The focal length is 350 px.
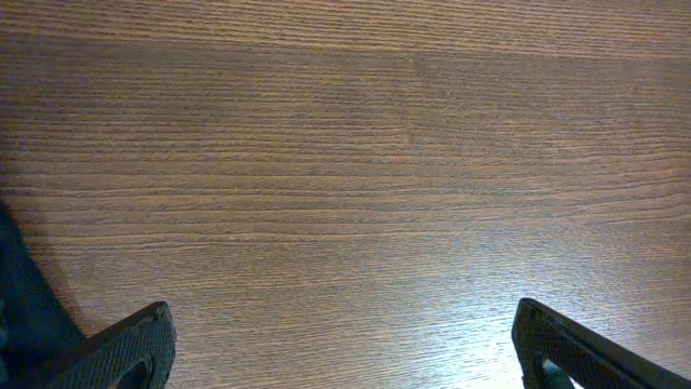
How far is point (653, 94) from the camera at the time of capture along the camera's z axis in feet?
0.755

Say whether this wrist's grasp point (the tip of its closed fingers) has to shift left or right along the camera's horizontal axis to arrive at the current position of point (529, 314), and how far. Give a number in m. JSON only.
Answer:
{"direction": "right", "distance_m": 0.047}

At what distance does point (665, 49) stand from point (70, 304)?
383mm

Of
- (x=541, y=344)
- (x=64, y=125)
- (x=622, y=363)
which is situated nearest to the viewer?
(x=622, y=363)

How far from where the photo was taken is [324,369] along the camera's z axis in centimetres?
19.2

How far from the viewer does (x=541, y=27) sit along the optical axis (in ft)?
0.703

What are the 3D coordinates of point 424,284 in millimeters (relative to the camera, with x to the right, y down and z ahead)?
(45, 52, 203)

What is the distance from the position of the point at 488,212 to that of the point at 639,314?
131 millimetres

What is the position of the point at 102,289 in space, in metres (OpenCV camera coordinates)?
(-0.121, 0.046, 0.172)

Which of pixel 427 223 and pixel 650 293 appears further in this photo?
pixel 650 293

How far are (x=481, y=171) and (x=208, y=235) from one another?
0.516 feet

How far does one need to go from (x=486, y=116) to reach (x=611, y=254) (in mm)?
125

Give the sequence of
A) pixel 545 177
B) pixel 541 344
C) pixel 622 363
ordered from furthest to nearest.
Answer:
1. pixel 545 177
2. pixel 541 344
3. pixel 622 363

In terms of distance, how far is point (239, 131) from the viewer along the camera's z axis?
0.601 ft

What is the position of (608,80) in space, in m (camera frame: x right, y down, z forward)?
(0.169, -0.074, 0.224)

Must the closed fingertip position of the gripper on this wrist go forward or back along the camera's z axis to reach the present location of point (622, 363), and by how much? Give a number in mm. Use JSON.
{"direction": "back", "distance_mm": 34}

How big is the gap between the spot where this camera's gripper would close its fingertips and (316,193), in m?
0.103

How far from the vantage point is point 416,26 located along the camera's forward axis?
0.655ft

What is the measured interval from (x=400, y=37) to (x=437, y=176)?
0.269 feet

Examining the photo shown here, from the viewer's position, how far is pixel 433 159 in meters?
0.203

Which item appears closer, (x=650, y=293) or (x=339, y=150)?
(x=339, y=150)

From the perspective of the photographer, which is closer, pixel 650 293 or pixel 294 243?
pixel 294 243

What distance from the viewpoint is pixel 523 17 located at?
212 millimetres

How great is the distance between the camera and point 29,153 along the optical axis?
0.166m

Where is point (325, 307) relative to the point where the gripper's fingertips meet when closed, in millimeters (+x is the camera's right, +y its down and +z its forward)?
(-11, 28, 97)

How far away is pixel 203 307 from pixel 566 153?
23.1cm

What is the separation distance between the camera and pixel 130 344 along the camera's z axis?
76 mm
